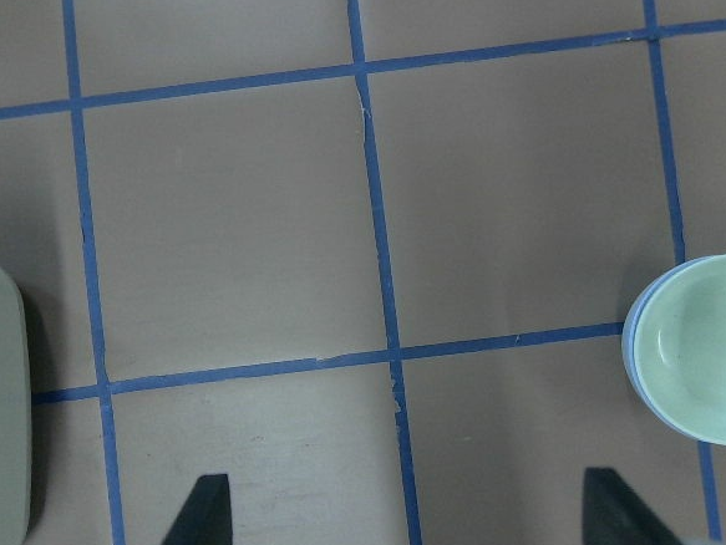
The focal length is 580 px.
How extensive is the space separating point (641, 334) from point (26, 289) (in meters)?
0.489

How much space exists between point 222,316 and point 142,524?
183 mm

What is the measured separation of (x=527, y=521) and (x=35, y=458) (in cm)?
40.3

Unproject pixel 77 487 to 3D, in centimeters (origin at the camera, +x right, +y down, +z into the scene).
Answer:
(-23.4, 17.6, 47.7)

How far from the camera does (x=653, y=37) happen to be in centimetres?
46.3

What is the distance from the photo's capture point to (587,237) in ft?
1.531

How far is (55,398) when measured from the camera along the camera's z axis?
47.5 cm

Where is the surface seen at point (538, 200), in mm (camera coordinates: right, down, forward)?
(141, -57, 467)

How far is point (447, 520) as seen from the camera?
1.539ft

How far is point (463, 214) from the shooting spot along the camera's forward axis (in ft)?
1.539

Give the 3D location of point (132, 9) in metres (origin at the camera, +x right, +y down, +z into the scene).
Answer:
(-0.186, -0.213, 0.470)

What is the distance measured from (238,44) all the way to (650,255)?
372mm

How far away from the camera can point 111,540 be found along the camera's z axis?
0.476 m

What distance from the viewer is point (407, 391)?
47.1 centimetres

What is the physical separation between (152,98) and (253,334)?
20.7cm

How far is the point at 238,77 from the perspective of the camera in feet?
1.541

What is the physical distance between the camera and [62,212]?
47.5cm

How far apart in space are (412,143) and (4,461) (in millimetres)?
402
